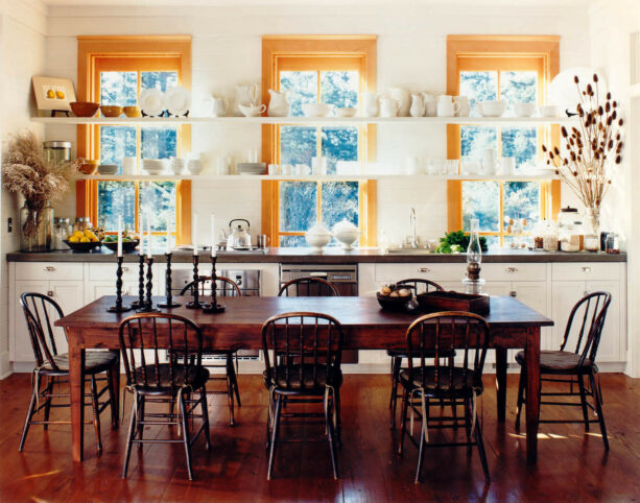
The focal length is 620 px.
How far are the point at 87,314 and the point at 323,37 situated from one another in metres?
3.49

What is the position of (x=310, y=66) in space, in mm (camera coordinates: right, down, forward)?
(-89, -1748, 5840)

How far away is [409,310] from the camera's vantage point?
356 centimetres

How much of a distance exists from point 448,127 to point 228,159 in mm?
2075

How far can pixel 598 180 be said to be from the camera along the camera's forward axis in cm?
536

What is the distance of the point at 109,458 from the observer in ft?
11.2

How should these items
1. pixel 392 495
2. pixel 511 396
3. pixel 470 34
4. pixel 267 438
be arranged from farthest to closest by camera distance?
pixel 470 34
pixel 511 396
pixel 267 438
pixel 392 495

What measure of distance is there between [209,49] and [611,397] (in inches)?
177

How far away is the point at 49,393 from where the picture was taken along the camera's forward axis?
12.4 feet

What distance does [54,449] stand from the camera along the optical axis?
11.7 feet

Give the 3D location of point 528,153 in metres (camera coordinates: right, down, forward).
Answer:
(1.99, -0.93, 5.89)

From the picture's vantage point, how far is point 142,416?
3635mm

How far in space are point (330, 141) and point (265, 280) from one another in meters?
1.61

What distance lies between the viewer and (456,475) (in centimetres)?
321

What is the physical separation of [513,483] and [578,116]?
11.7 feet

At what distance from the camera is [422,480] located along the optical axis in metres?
3.14

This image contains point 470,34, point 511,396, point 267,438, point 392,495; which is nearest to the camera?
point 392,495

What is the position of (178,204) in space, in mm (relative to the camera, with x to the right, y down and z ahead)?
(-1351, -452, 5891)

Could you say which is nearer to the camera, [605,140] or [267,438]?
[267,438]

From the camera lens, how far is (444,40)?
5.72 m

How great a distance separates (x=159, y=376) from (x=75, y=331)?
542 mm

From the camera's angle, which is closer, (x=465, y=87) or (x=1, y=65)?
(x=1, y=65)

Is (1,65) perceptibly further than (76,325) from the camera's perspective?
Yes
